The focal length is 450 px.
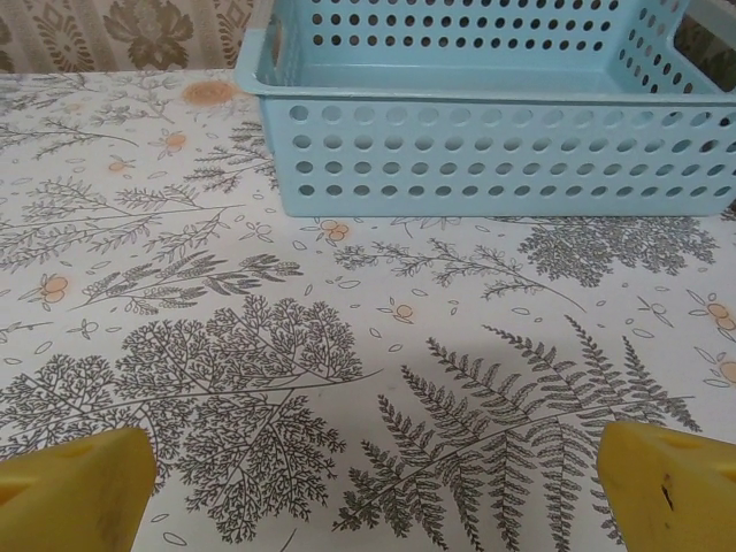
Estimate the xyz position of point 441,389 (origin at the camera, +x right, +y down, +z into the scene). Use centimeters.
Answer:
(3.0, 5.0, 19.6)

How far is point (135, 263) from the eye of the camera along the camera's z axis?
9.22 inches

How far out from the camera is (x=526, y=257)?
0.25 metres

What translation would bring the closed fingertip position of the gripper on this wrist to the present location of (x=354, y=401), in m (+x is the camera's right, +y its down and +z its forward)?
(-0.008, 0.018, 0.097)

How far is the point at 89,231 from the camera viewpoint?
0.25 m

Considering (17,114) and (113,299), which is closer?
(113,299)

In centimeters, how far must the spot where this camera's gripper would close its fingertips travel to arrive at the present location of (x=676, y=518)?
5.3

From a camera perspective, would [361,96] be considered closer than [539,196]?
Yes

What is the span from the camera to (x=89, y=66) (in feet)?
1.26

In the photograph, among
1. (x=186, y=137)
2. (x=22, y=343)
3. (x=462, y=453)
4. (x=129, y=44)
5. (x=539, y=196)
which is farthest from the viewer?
(x=129, y=44)

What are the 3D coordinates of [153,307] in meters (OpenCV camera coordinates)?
(-0.106, 0.016, 0.217)

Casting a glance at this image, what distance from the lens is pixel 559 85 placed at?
1.225 ft

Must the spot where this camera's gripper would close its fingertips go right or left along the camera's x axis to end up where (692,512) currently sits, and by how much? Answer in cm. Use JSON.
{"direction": "right", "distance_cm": 4.9}

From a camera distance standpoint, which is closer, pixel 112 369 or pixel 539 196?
pixel 112 369

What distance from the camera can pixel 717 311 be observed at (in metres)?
0.23

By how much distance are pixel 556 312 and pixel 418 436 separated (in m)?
0.10

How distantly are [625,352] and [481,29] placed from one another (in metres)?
0.28

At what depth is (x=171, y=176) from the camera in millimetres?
282

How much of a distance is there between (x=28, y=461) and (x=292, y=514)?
0.347 feet

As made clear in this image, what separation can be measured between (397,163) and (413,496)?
0.15 m

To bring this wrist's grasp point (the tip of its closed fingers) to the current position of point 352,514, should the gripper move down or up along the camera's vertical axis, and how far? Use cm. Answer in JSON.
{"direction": "down", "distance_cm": 5.1}

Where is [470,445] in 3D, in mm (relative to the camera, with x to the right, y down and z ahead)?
(40, 68, 180)

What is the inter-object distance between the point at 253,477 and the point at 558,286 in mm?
173

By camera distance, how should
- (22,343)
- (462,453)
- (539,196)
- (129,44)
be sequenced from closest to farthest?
(462,453), (22,343), (539,196), (129,44)

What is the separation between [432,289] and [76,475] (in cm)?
18.0

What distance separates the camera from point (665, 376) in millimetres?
204

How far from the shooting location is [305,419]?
0.18 m
